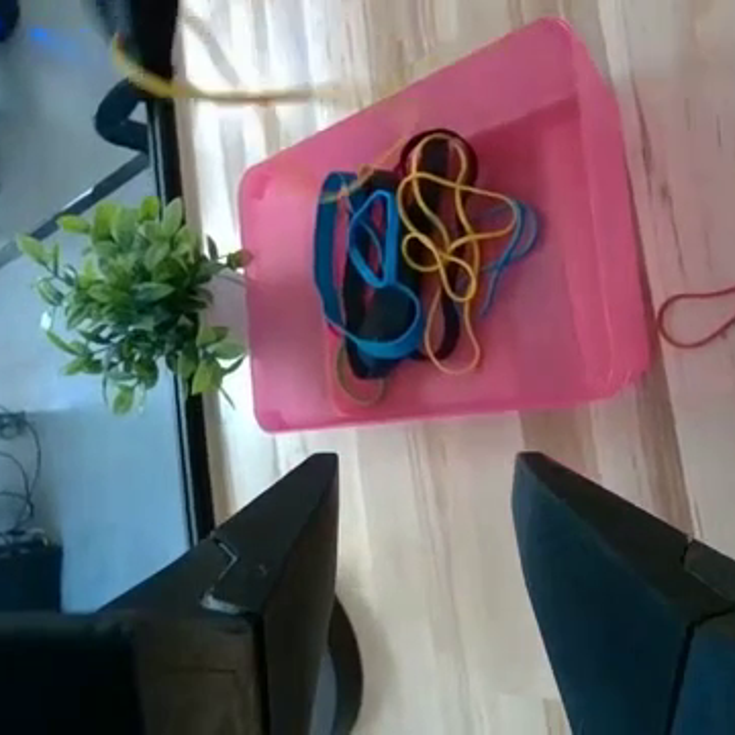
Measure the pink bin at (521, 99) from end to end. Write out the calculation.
Real size ~ 19.9 cm
Opposite edges: (419, 82), (456, 415)
Size in pixels = sqrt((456 - 419)**2 + (415 - 82)**2) = 335 px
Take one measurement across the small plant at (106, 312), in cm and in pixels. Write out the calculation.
Real size ~ 13.2 cm
Opposite edges: (45, 331), (211, 280)
Size in pixels = sqrt((211 - 45)**2 + (331 - 280)**2) = 174 px
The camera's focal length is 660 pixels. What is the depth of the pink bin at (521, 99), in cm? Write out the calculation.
Depth = focal length * real size / size in pixels = 660 * 19.9 / 335 = 39.2 cm
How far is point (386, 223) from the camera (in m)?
0.41
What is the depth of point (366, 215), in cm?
42.8
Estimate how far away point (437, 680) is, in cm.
42.9
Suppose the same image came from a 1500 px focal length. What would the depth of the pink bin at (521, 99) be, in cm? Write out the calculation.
Depth = focal length * real size / size in pixels = 1500 * 19.9 / 335 = 89.1 cm
